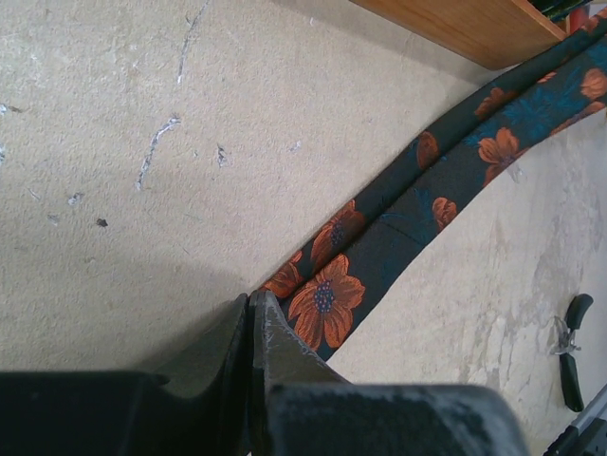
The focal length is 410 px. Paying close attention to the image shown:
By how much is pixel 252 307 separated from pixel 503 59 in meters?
0.264

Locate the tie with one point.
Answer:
(399, 229)

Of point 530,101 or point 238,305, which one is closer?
point 238,305

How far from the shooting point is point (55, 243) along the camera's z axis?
109 millimetres

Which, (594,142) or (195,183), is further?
(594,142)

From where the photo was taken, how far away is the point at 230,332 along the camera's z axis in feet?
0.339

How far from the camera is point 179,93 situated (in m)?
0.137

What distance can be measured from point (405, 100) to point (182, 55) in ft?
0.448

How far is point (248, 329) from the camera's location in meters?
0.111

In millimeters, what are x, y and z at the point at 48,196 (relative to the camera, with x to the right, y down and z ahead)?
(-71, -9, 108)

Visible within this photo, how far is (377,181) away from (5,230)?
0.162 metres

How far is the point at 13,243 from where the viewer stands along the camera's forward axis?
0.334 ft

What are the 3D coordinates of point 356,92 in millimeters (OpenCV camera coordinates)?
(25, -66, 202)

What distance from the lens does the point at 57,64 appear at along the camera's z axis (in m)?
0.110

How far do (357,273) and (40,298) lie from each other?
5.19 inches

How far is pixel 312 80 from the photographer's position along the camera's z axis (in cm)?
18.1

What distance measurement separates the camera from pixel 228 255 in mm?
148

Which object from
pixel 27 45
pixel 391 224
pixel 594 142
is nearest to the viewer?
pixel 27 45
